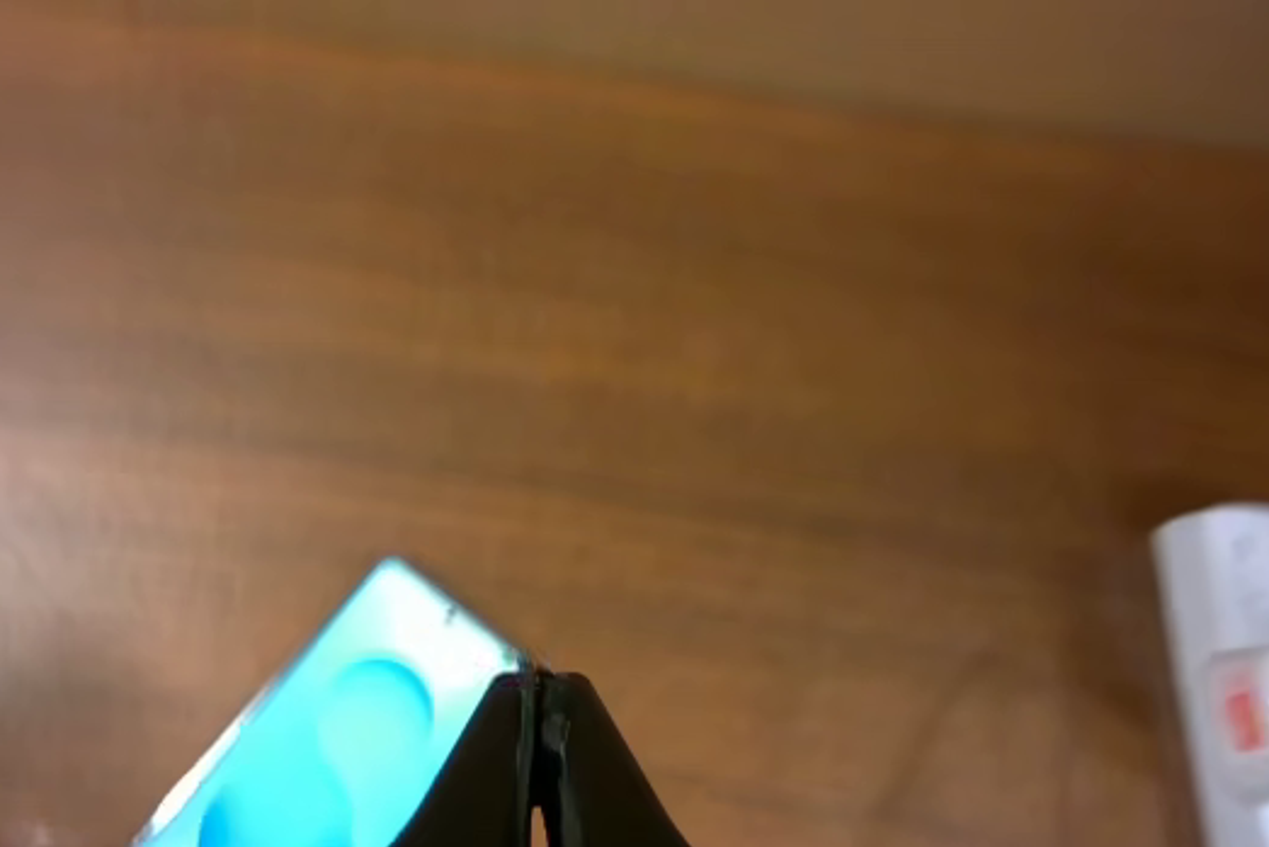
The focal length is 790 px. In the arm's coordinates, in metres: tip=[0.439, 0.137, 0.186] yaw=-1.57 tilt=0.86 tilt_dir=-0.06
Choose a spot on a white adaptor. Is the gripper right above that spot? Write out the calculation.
White adaptor: pixel (1243, 549)
Where the gripper would land: (506, 755)
Offset right in the picture ~ 0.274 m
Offset up in the picture ~ 0.071 m
Picture right, in the arm's axes = (cos(yaw), sin(yaw)) = (cos(-1.57), sin(-1.57)) = (0.001, -1.000)
Picture up, in the arm's axes = (-sin(yaw), cos(yaw)) = (1.000, 0.001)
Move = offset right * picture right + offset up * picture up = 0.274 * (0.001, -1.000) + 0.071 * (1.000, 0.001) = (0.071, -0.274) m
New position = tip + move = (0.439, 0.137) + (0.071, -0.274) = (0.510, -0.137) m
Distance to move = sqrt(0.071**2 + (-0.274)**2) = 0.283 m
Lined up (within 0.02 m)? 0.283 >= 0.02, so no
